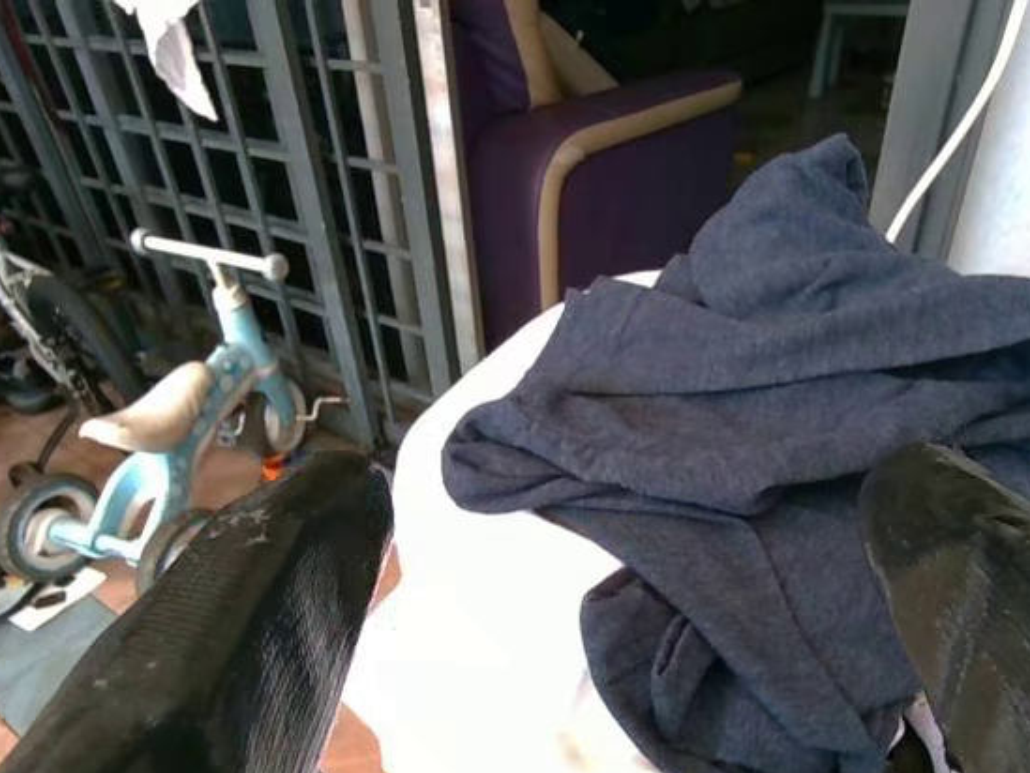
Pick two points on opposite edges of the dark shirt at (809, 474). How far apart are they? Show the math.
Physical size ≈ 15.8 cm
Edges: (598, 690), (1004, 276)
Size in the image = √((1004 - 598)² + (690 - 276)²) = 580 px
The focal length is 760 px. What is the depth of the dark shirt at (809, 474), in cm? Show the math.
Depth = focal length · physical size / size in the image = 760 · 15.8 / 580 = 20.7 cm
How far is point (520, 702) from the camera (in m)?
0.20
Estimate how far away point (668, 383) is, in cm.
24.1
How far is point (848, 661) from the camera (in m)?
0.20
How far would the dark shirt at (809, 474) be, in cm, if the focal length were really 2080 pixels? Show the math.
Depth = focal length · physical size / size in the image = 2080 · 15.8 / 580 = 56.7 cm
